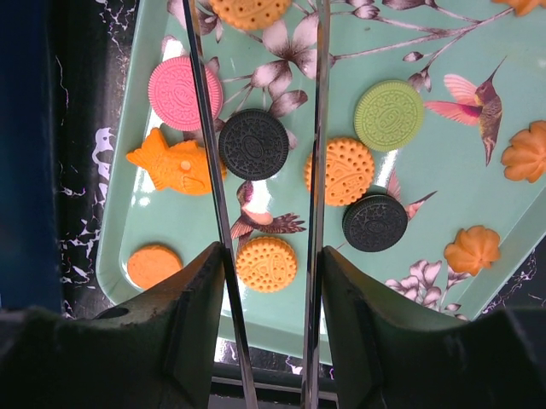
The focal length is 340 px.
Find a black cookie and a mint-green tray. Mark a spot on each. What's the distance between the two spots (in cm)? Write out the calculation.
Black cookie: at (252, 141), depth: about 21.2 cm
Mint-green tray: at (418, 42), depth: about 19.9 cm
Gap in the image plane: about 11.6 cm
Depth gap = 21.2 - 19.9 = 1.3 cm
Distance = sqrt(gap in the image plane^2 + depth gap^2) = sqrt(11.6^2 + 1.3^2) = 11.7 cm
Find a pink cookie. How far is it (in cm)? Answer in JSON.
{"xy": [171, 89], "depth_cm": 20.4}
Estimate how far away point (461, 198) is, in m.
0.247
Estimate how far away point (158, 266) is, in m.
0.259
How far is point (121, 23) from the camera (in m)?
0.202
